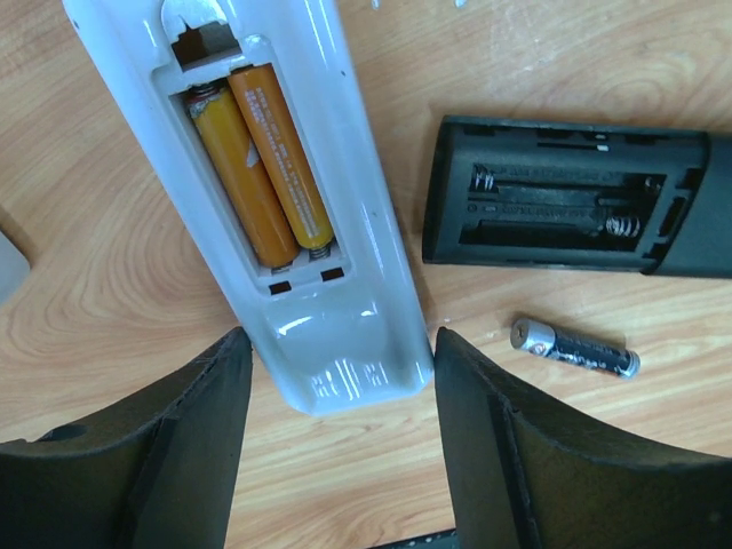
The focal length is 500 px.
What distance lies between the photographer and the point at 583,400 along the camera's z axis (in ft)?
0.588

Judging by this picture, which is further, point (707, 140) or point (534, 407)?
point (707, 140)

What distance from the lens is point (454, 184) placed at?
0.118 metres

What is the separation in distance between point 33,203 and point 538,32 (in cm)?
13.2

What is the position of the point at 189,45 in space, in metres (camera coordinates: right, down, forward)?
(-0.033, -0.043, 0.092)

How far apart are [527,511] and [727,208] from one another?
0.312 feet

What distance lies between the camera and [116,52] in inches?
3.54

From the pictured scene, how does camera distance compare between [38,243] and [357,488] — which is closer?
[38,243]

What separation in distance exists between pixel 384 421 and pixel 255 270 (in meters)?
0.088

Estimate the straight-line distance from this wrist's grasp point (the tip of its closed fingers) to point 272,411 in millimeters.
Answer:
48

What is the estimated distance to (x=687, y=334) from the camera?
0.164 metres

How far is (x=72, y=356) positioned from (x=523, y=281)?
145 mm

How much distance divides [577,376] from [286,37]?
0.471 feet

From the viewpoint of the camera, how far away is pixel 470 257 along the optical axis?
0.433ft

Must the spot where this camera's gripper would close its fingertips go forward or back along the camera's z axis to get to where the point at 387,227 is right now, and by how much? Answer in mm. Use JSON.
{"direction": "back", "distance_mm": 32}

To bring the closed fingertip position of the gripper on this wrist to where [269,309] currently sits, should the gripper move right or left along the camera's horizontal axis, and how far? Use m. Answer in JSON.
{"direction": "left", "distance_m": 0.018}

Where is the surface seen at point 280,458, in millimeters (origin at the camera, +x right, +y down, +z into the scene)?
(-33, 71, 190)

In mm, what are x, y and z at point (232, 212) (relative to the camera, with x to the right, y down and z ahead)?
(-31, -14, 114)

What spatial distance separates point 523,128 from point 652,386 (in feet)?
0.378

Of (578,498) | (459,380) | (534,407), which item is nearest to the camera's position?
(578,498)

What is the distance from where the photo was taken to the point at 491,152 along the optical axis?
0.375ft

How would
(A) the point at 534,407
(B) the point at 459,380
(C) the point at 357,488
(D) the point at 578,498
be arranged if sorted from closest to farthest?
(D) the point at 578,498, (A) the point at 534,407, (B) the point at 459,380, (C) the point at 357,488

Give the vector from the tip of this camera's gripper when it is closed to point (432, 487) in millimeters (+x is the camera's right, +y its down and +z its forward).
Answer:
(35, 70, 56)

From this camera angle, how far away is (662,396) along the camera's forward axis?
18.0cm

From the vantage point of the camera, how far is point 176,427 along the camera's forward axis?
77 mm

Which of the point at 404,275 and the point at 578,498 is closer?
the point at 578,498

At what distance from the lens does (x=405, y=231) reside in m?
0.138
